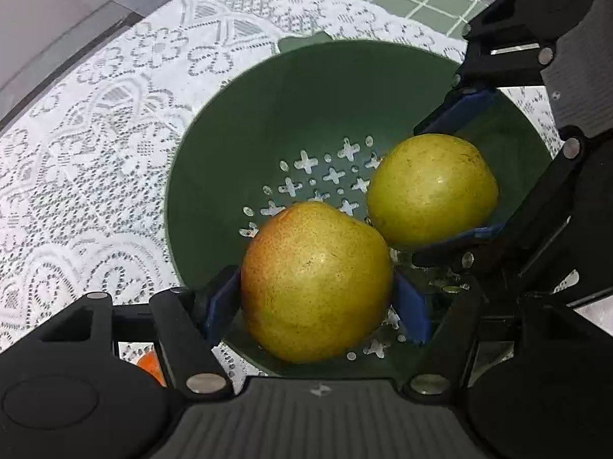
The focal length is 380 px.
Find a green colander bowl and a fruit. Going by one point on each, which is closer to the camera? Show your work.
Green colander bowl: at (304, 126), depth ≈ 24.9 cm
Fruit: at (316, 269), depth ≈ 12.1 cm
Compare the depths: 12.1 < 24.9
Closer: fruit
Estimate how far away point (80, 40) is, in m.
1.083
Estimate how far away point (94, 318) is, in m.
0.077
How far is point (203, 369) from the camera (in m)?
0.065
